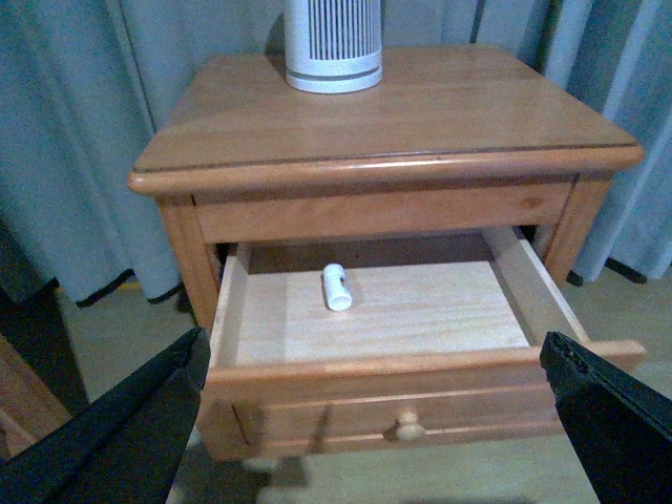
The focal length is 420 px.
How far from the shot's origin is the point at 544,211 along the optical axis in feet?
1.462

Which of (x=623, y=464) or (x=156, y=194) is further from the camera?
(x=156, y=194)

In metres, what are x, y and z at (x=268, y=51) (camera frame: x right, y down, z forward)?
(-0.113, -0.345, 0.697)

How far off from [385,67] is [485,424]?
1.608 ft

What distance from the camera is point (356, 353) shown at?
1.543 ft

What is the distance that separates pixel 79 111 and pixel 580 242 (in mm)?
741

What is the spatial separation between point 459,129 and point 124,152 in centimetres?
56.8

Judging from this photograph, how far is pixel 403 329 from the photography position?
495 millimetres

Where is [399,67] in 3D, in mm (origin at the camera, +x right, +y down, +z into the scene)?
(93, -277, 607)

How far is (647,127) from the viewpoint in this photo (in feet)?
2.348

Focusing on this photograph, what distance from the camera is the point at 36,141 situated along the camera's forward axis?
69.5 centimetres

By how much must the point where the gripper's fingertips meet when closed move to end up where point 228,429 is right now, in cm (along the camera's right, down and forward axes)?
(-10.5, 13.2, 27.1)

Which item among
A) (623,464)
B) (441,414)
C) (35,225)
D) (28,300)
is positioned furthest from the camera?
(28,300)

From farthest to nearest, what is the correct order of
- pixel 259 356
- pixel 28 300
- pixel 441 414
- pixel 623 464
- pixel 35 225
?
pixel 28 300 → pixel 35 225 → pixel 259 356 → pixel 441 414 → pixel 623 464

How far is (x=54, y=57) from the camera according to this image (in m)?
0.610

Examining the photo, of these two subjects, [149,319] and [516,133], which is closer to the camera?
[516,133]

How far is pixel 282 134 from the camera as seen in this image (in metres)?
0.434

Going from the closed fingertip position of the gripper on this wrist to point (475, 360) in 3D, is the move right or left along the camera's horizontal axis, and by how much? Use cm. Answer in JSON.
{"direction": "right", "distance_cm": 10.2}

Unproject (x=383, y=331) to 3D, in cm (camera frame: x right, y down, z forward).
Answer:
(5.7, 8.6, 49.3)

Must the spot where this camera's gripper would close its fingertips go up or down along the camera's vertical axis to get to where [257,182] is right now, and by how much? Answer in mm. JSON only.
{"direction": "up", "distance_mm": 91}

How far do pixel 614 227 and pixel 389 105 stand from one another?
23.59 inches

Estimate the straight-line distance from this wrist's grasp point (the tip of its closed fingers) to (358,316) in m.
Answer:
0.414

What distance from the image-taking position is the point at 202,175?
38.4 cm

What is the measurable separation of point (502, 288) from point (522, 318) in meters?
0.054

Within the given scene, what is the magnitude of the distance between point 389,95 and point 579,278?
710 millimetres

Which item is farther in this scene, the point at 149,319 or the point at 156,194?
the point at 149,319

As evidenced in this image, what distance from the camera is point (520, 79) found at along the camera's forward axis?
1.820 feet
